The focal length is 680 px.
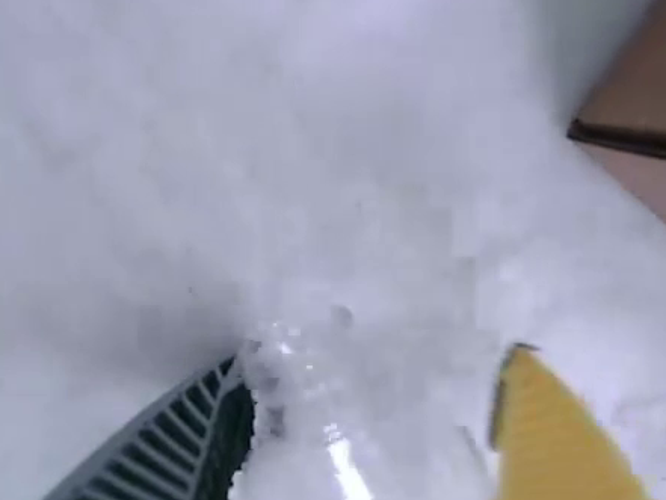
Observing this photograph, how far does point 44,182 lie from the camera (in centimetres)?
11.2

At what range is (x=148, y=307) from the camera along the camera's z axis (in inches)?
4.74

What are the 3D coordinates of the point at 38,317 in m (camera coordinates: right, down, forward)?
(-0.051, 0.012, 0.116)

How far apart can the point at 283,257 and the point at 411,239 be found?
2.5 centimetres

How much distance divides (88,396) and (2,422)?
0.050ft

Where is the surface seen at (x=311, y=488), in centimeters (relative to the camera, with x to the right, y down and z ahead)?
(-0.4, 4.8, 13.6)

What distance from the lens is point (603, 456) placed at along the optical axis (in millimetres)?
98

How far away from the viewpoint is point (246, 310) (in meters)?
0.125

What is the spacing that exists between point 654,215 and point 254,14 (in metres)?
0.089

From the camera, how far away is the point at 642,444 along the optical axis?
6.03 inches

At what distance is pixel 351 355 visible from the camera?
0.433ft

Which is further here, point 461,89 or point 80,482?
point 461,89

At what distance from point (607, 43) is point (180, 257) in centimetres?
8.9

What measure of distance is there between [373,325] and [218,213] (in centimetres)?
3.7

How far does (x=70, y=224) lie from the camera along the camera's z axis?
11.4cm

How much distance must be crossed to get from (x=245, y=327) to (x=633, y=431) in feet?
0.295

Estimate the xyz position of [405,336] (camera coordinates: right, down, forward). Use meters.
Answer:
(0.014, 0.017, 0.134)

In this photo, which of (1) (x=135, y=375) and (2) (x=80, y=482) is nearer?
(2) (x=80, y=482)

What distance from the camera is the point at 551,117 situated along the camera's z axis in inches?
5.19

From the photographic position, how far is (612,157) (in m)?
0.125

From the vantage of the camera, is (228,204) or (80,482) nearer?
(80,482)
